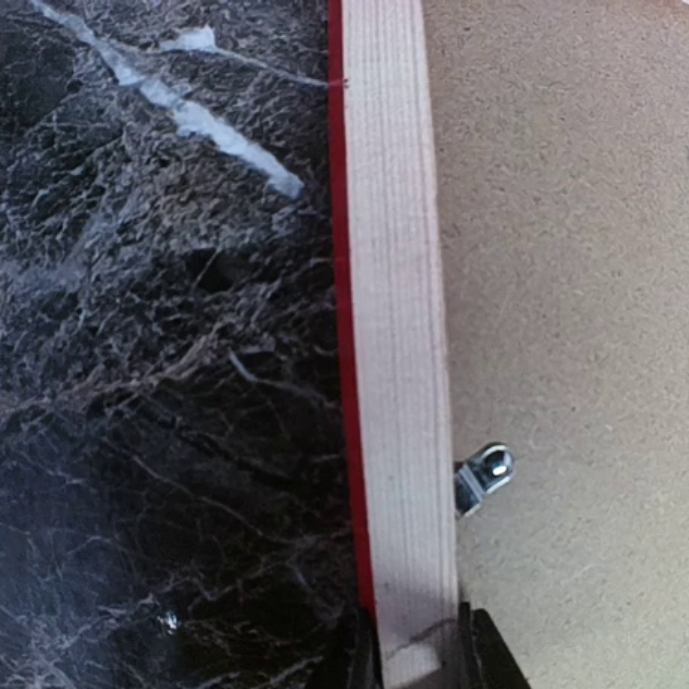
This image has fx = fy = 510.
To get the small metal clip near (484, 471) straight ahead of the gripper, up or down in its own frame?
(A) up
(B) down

(A) up

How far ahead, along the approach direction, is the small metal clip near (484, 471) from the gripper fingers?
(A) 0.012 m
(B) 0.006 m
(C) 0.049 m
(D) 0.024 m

(D) 0.024 m

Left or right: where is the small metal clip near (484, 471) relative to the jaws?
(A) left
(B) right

(B) right

